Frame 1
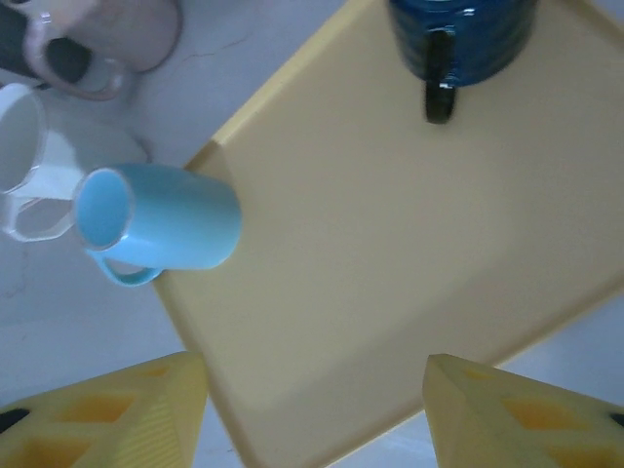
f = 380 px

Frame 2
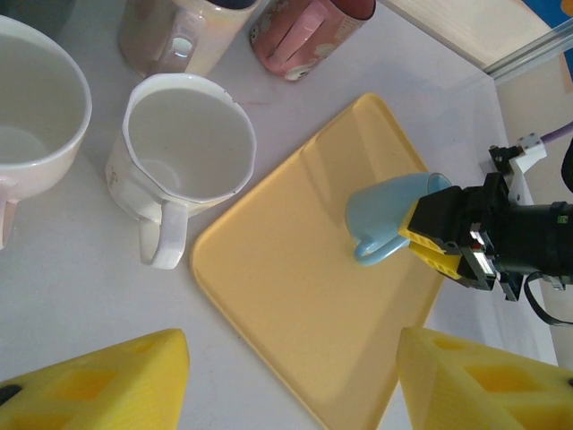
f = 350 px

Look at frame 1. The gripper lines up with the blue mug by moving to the left.
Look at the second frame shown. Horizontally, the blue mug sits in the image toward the right.
